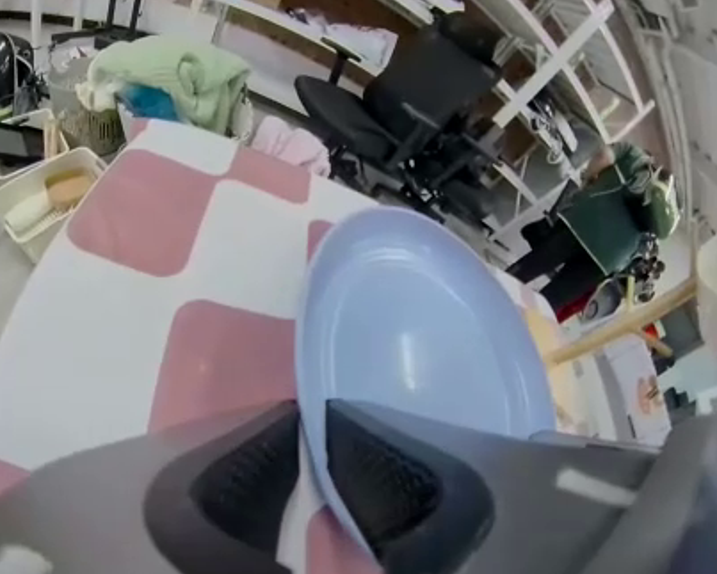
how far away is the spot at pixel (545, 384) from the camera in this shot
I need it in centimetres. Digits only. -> 21.3
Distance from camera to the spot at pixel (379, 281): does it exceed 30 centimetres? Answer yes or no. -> No.
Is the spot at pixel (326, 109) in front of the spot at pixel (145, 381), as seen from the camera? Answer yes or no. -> No.
